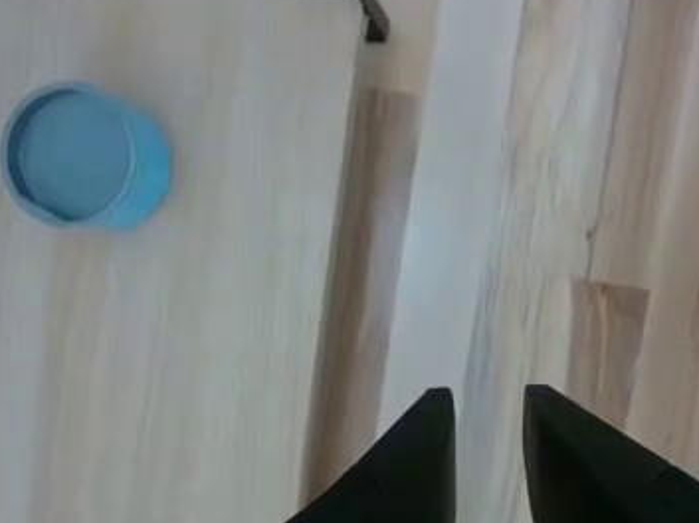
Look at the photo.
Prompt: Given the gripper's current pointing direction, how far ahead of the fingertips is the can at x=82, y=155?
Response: About 0.198 m, forward only.

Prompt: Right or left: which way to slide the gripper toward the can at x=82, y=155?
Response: The can at x=82, y=155? left.

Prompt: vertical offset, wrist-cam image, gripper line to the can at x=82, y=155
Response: Around 0.020 m up, I think.

